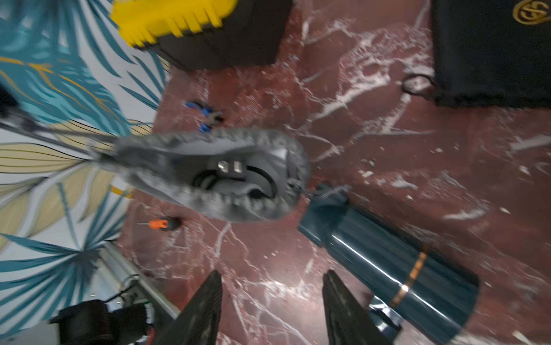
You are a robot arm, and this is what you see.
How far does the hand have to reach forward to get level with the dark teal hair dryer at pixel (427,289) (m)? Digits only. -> 0.038
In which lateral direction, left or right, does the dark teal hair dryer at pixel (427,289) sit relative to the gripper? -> right
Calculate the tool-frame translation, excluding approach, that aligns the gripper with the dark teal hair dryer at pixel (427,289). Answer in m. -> right by 0.126, down by 0.063
